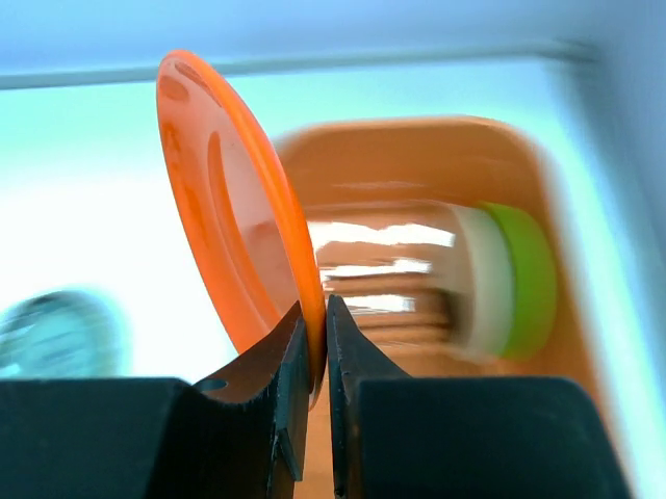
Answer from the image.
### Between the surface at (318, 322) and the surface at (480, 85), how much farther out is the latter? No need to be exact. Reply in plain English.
Around 47cm, I think.

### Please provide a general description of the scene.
A black gripper holds an orange plate by its rim above a pale surface. Behind it is a blurred orange-brown container with a cylindrical item that has a bright green end. A blurred teal round object is visible at the left.

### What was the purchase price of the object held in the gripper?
The photo cannot show its price.

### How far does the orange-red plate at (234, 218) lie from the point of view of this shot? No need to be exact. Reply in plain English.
Around 21cm.

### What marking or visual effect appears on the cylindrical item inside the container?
Bright, glossy streaks of reflected light.

